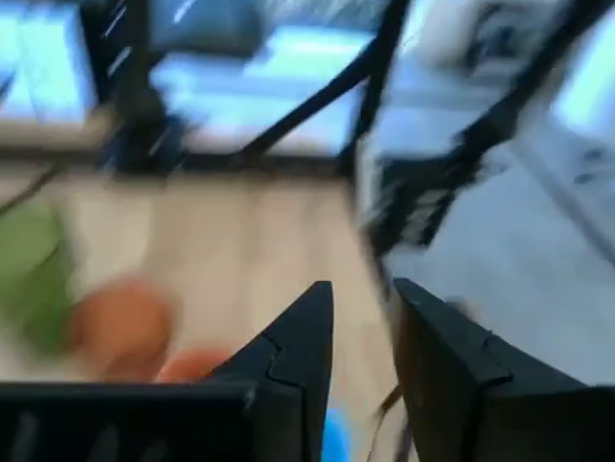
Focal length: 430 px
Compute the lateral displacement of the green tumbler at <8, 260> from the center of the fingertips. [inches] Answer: Left: 11 in.
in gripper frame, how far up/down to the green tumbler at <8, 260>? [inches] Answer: Down: 4 in.
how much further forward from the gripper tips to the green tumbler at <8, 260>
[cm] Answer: Approx. 24 cm.
